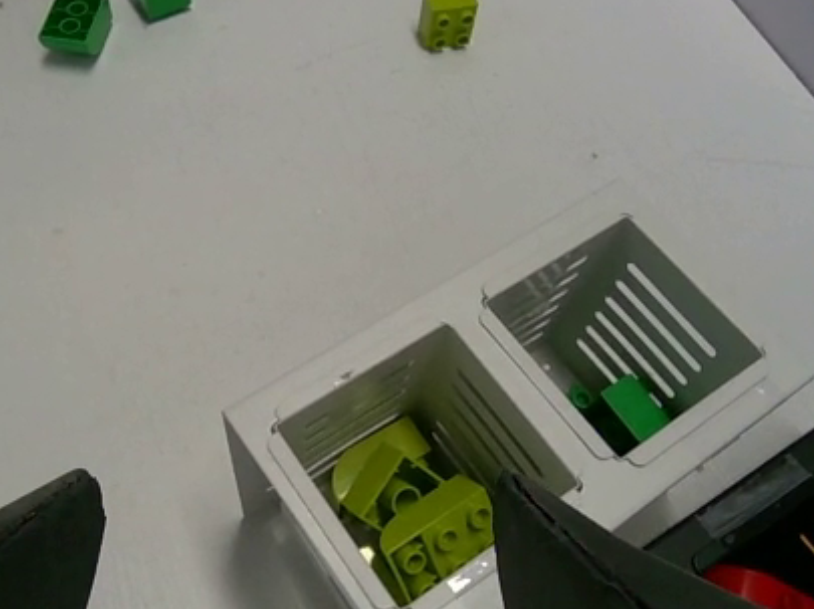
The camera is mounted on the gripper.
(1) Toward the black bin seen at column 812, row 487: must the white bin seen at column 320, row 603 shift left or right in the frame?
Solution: right
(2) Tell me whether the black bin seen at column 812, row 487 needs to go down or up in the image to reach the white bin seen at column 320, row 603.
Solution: down
